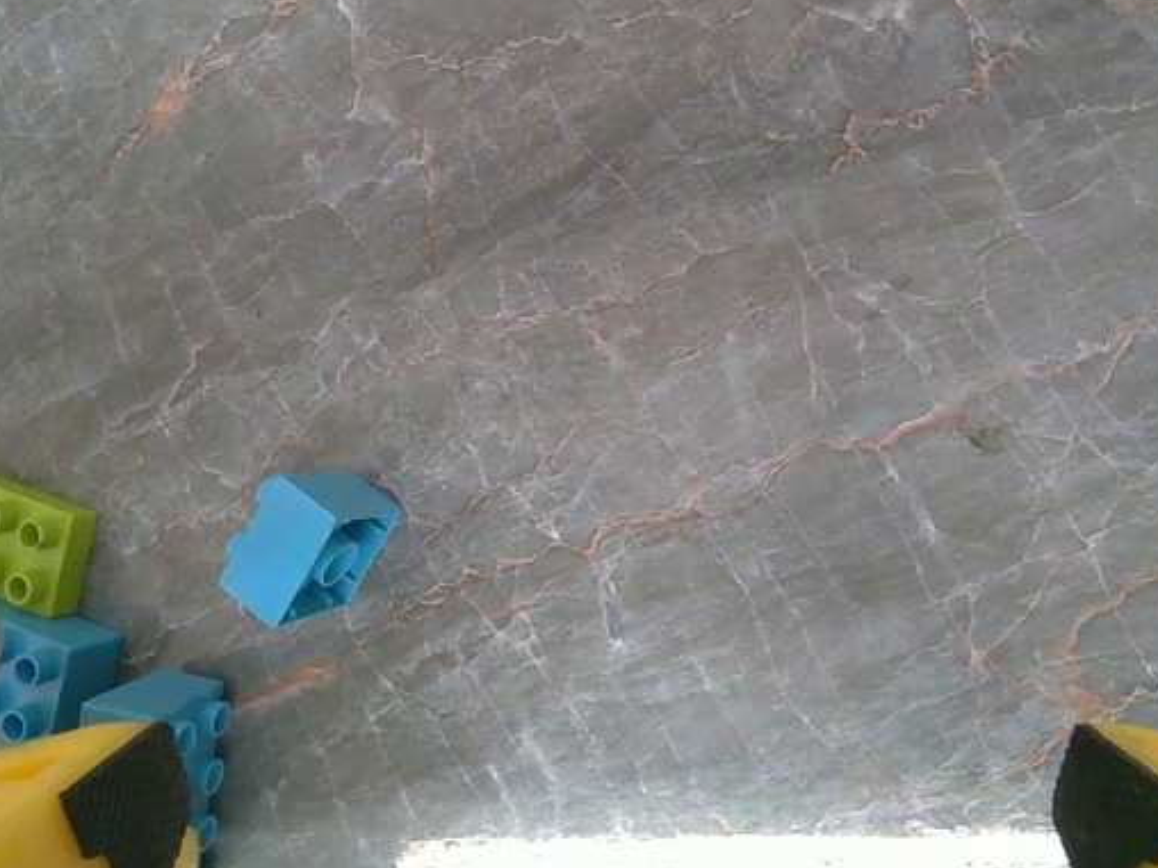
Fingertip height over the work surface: 12 centimeters
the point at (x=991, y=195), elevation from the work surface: 0 centimeters
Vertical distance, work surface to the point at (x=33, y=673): 2 centimeters
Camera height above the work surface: 21 centimeters
